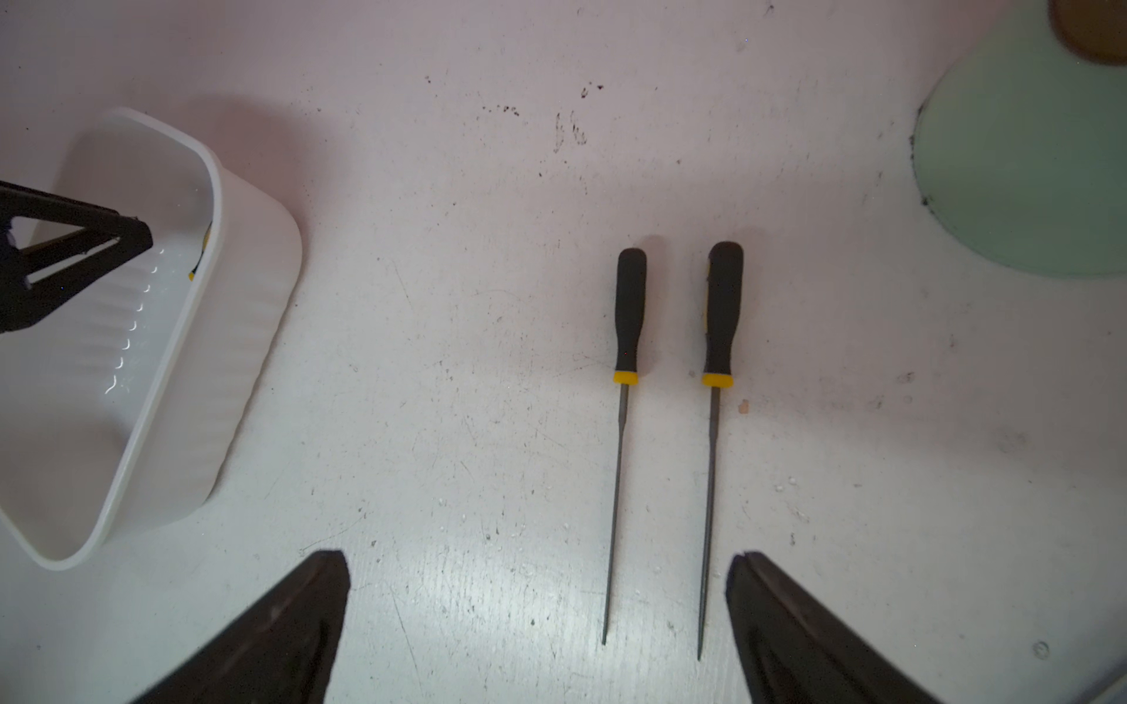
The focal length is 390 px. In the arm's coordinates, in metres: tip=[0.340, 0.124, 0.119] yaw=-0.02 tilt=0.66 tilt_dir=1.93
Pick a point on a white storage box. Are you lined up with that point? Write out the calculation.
White storage box: pixel (127, 382)
Going straight down, the gripper lands at: (609, 490)
Gap right in the picture ≈ -0.383 m
Gap up in the picture ≈ 0.057 m
Picture right, in the arm's axes = (cos(yaw), sin(yaw)) = (cos(-0.02), sin(-0.02)) = (1.000, -0.020)
Picture up, in the arm's axes = (-sin(yaw), cos(yaw)) = (0.020, 1.000)
Move = gap right × picture right + gap up × picture up = -0.383 × (1.000, -0.020) + 0.057 × (0.020, 1.000) = (-0.382, 0.065) m
New position = tip + move = (0.340, 0.124) + (-0.382, 0.065) = (-0.042, 0.189) m
Distance to move = √((-0.382)² + 0.065²) = 0.387 m
Lined up (within 0.02 m)? 0.387 ≥ 0.02, so no
